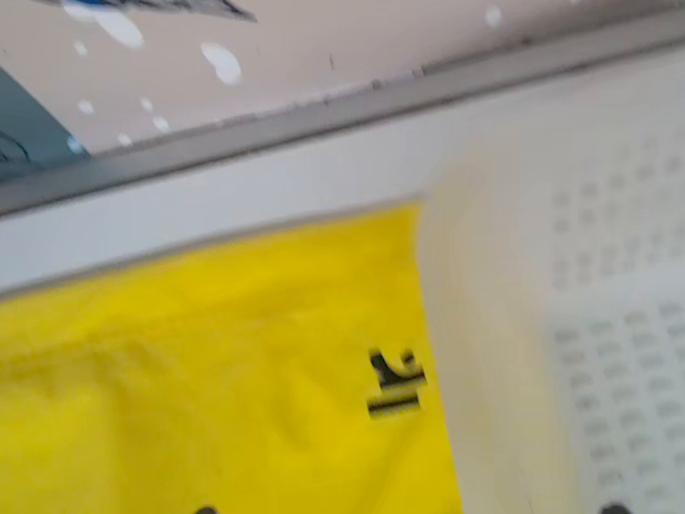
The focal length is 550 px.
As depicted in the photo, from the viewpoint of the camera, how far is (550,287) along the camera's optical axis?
0.791 ft

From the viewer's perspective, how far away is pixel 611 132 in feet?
0.55

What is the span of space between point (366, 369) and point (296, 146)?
131 mm

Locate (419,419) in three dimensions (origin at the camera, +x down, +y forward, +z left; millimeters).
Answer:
(68, 250, -36)

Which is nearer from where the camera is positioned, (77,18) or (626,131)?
(626,131)

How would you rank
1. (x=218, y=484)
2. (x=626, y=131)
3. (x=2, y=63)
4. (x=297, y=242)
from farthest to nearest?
(x=2, y=63) → (x=297, y=242) → (x=218, y=484) → (x=626, y=131)

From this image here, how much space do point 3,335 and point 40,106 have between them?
128 mm

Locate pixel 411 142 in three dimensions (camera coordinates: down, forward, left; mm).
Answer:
(-61, 304, -41)

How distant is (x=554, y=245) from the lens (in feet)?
0.70

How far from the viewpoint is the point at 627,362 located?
9.26 inches

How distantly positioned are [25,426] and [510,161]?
0.27 meters

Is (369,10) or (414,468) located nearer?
(414,468)

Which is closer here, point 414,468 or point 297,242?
point 414,468

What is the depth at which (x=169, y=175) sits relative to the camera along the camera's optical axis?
1.126 feet

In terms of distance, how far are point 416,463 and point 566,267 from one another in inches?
4.09

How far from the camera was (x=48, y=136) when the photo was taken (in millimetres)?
373

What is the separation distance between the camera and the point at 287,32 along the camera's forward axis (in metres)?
0.32

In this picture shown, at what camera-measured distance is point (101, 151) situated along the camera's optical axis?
385 mm

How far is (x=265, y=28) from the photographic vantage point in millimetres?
312

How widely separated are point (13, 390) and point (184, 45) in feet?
0.63

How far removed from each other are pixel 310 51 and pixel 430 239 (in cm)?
19.6

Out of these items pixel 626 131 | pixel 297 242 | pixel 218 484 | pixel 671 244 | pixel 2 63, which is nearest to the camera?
pixel 626 131

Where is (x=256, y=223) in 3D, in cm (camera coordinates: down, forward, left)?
(-1.8, 31.5, 4.6)
